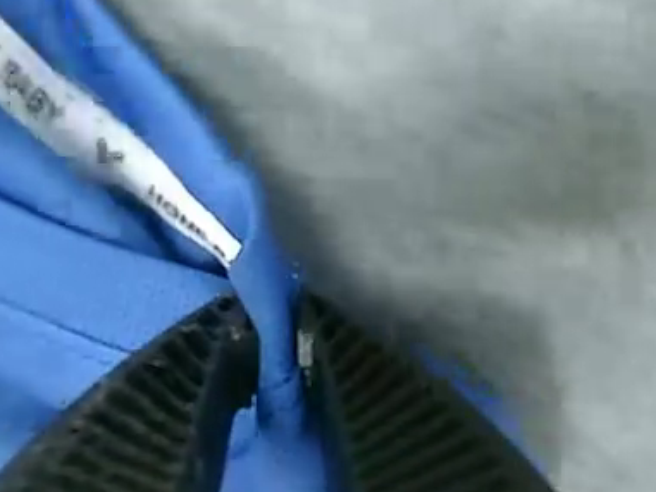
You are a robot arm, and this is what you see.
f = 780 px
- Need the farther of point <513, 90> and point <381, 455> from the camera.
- point <513, 90>
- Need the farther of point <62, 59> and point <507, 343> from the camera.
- point <507, 343>
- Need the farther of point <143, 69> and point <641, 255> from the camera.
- point <641, 255>
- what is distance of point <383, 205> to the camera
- 13.9 centimetres
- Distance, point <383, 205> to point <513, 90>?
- 3.0 centimetres
